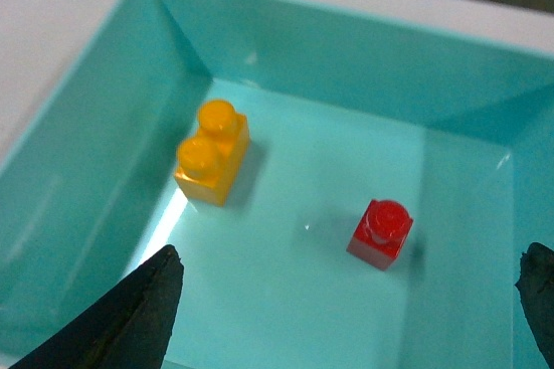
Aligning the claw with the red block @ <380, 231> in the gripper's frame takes 3.2 centimetres to the right and 9.2 centimetres down.
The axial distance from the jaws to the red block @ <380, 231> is 11.3 centimetres.
